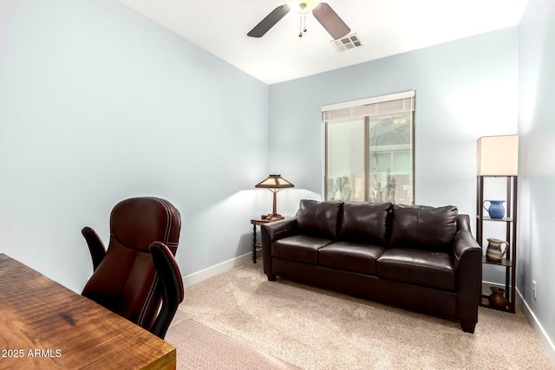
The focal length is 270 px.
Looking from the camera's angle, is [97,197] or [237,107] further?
[237,107]

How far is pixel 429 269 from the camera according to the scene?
2258 mm

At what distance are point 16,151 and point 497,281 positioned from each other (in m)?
4.49

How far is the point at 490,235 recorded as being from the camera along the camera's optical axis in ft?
9.62

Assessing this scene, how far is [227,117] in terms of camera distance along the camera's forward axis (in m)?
3.62

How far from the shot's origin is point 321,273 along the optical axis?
9.24 feet

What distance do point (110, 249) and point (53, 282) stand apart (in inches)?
8.7

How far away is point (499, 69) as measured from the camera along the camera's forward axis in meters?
2.84

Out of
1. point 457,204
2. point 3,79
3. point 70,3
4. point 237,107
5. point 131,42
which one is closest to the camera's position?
point 3,79

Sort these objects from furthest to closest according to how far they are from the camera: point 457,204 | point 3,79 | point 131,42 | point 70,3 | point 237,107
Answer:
1. point 237,107
2. point 457,204
3. point 131,42
4. point 70,3
5. point 3,79

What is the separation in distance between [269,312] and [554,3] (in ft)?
10.4

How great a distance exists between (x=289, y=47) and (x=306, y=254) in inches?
95.0

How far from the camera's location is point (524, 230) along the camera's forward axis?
8.19 ft

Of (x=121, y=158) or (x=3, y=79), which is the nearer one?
(x=3, y=79)

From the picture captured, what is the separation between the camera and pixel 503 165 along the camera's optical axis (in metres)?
2.41

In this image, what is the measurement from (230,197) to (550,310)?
3.19 m

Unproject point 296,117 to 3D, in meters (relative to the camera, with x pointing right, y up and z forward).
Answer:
(0.29, 1.05, 4.19)

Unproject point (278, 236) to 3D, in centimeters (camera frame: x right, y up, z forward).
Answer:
(2, -62, 324)

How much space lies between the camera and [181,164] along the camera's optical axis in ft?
9.91

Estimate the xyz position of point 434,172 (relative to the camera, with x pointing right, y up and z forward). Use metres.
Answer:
(1.85, 0.15, 3.19)

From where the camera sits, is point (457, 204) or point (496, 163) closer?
point (496, 163)

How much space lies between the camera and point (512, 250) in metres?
2.41

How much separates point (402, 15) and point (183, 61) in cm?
231
